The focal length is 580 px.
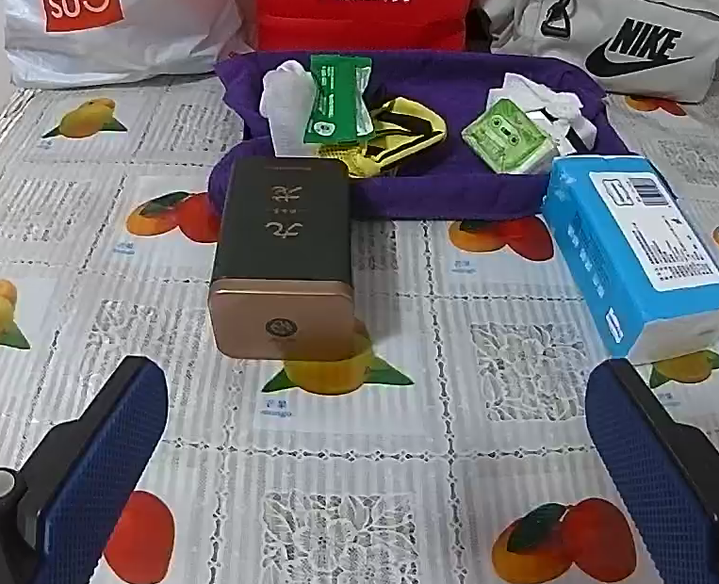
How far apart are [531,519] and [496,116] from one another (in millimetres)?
329

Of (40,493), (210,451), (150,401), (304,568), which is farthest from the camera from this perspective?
(210,451)

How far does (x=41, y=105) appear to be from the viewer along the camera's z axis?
1.675 feet

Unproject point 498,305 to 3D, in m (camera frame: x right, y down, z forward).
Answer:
(0.096, 0.011, 0.394)

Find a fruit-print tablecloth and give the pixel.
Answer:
[366, 494]

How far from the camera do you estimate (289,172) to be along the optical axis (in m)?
0.370

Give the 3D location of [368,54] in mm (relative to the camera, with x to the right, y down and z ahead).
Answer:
(9, -235, 541)

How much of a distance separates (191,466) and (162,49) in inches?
15.77

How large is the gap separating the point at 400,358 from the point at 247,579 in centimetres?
16.4

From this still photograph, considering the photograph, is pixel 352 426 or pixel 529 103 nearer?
pixel 352 426

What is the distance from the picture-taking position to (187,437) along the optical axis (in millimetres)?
311

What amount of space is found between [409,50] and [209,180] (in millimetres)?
269

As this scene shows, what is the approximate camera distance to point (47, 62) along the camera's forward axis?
50.1cm

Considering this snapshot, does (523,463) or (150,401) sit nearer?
(150,401)

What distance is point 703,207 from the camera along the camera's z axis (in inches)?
18.84

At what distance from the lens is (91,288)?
37.1 centimetres

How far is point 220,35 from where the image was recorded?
541mm

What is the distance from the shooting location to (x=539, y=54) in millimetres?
571
